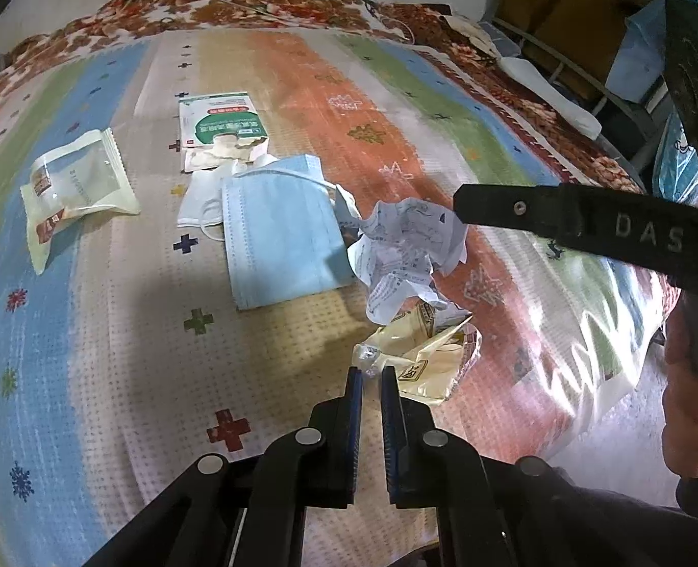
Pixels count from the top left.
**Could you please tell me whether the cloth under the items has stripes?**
Yes, the cloth has stripes in several colours.

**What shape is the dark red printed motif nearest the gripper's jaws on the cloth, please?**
It is shaped like a plus sign or cross.

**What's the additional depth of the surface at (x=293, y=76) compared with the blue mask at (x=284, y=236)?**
Around 0.18 meters deeper.

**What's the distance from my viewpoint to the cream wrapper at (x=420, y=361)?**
Around 0.14 meters.

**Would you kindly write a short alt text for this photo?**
A black two-fingered gripper reaches towards a face mask, crumpled paper and wrappers lying on a colourful covered surface.

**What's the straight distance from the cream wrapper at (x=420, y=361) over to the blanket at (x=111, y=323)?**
It's about 0.17 meters.

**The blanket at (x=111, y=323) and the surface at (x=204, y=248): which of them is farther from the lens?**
The farther one is the surface at (x=204, y=248).

